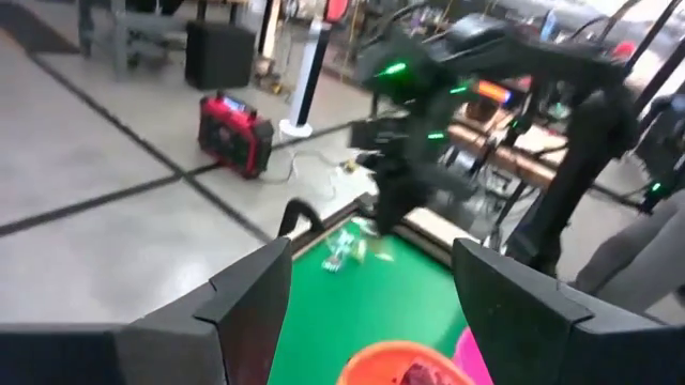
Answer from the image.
Aligning the TCP with the orange bucket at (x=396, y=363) requires a shift to the right.
Along the gripper's pointing direction, the orange bucket lies ahead of the fingertips by 19.7 centimeters.
